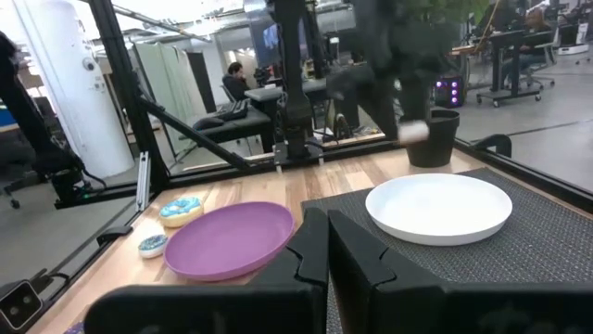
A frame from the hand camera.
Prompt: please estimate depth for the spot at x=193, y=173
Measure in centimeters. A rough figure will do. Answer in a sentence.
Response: From where the picture was taken, the spot at x=193, y=173 is about 81cm away.

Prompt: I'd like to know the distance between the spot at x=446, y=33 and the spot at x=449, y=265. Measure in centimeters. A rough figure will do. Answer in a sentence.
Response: As the crow flies, the spot at x=446, y=33 to the spot at x=449, y=265 is 26cm.

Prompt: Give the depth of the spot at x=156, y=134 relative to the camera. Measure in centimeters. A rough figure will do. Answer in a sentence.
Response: In camera coordinates, the spot at x=156, y=134 has a depth of 74cm.

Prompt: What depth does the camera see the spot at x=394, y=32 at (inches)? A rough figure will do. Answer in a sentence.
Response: The spot at x=394, y=32 sits 14in from the camera.

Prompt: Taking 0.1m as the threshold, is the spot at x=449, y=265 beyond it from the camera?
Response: yep

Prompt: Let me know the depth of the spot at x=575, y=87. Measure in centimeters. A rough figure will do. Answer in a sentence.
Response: Along the camera's viewing axis, the spot at x=575, y=87 is 360cm out.

